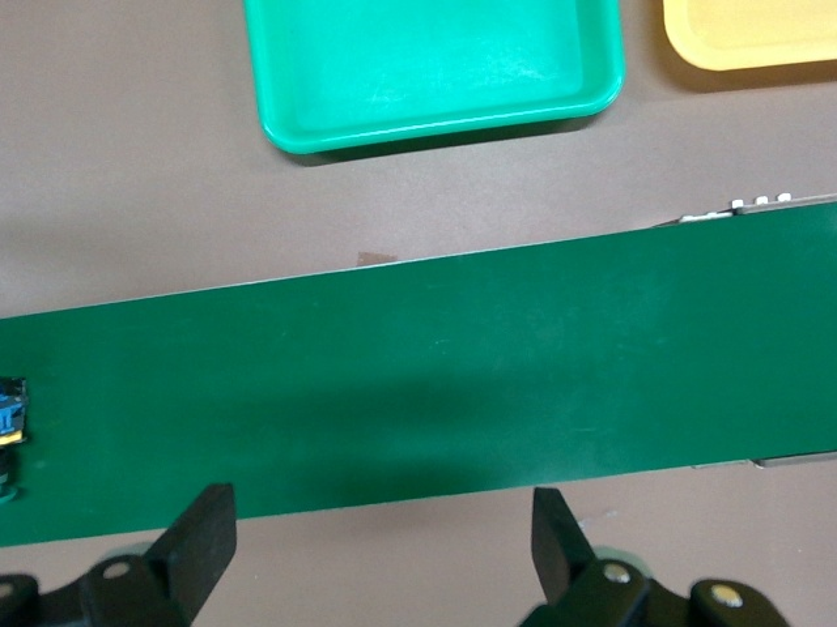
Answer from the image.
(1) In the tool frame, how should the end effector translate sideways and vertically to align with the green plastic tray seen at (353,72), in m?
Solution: Left by 0.037m / up by 0.213m.
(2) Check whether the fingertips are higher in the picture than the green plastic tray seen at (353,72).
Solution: No.
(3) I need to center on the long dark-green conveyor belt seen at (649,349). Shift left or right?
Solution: Right.
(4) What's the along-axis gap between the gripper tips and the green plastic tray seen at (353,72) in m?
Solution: ~0.233m.
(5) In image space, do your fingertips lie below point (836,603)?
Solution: No.
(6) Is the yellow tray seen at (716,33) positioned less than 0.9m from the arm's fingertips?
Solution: Yes.
